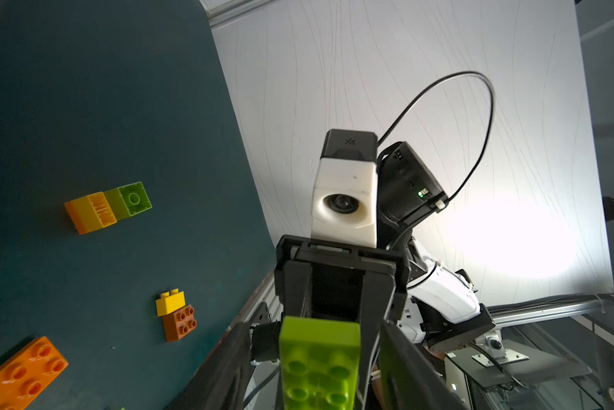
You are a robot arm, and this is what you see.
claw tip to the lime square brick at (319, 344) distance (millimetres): 19
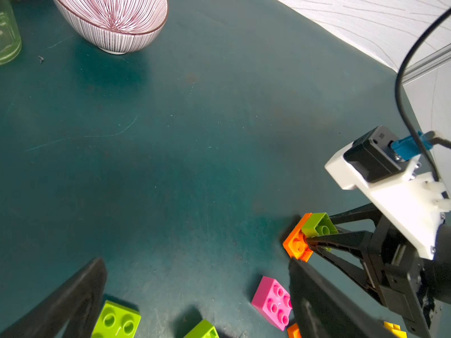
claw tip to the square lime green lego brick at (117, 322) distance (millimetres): 106
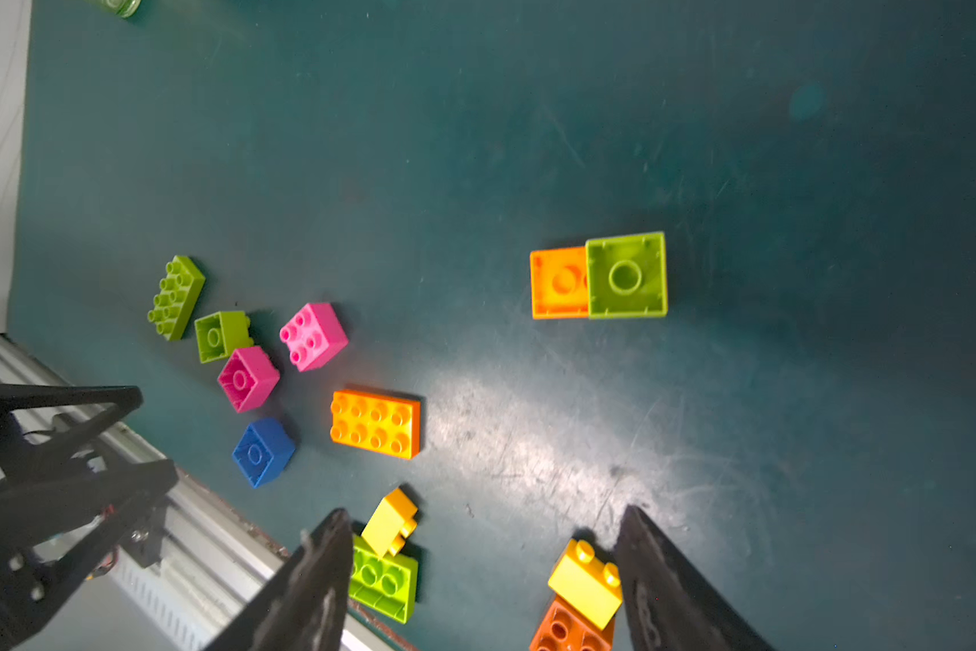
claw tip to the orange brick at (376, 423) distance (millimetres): 167
